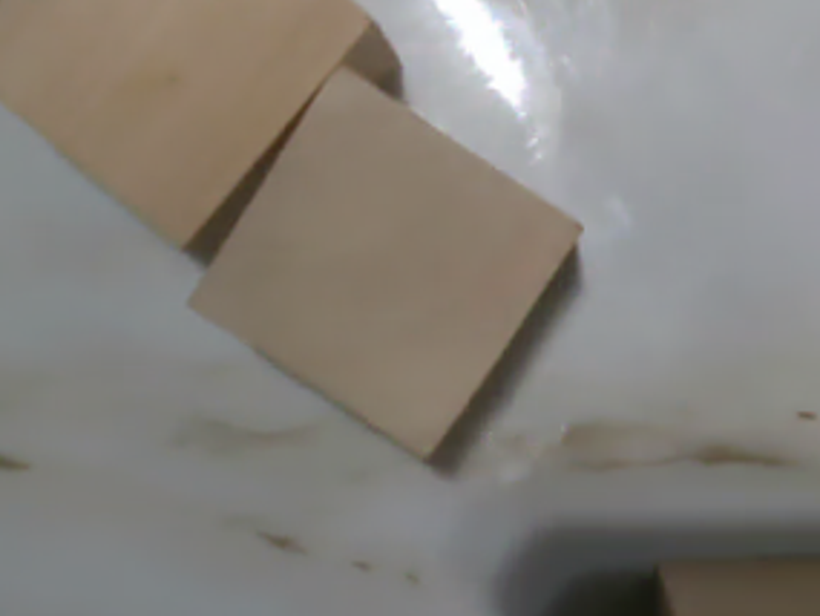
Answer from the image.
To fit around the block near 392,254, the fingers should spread 4.8 centimetres.
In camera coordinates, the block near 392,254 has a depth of 21.5 centimetres.
